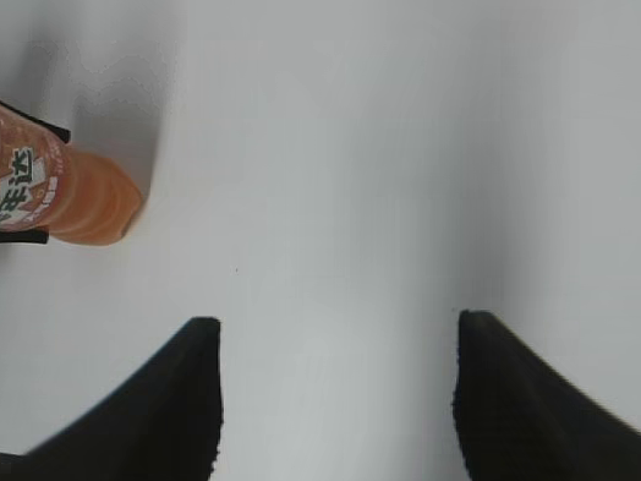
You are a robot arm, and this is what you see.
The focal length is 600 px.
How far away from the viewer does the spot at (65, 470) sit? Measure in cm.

7.2 cm

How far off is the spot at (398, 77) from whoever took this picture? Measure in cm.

42.2 cm

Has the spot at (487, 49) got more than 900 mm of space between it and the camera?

no

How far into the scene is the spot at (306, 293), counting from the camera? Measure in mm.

415 mm

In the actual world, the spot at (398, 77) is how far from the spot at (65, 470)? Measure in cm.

38.7 cm

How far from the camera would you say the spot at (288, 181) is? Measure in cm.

42.2 cm

